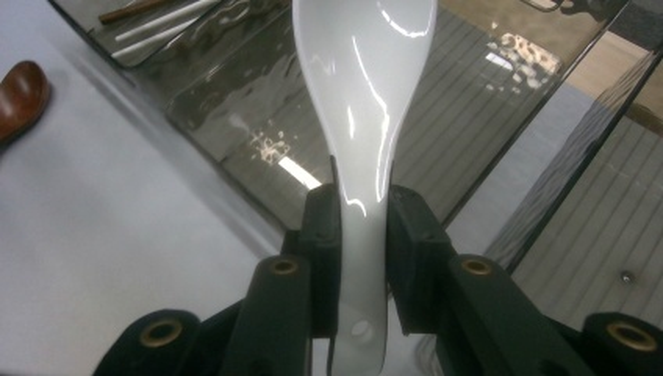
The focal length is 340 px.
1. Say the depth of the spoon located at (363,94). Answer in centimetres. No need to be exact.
8
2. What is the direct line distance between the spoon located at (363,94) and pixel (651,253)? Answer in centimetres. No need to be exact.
26
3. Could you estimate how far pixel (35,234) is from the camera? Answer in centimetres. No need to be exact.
24
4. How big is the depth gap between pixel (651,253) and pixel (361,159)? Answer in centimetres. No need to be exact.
14
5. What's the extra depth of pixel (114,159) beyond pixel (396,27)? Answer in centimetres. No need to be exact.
18
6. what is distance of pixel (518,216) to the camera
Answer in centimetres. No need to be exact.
22
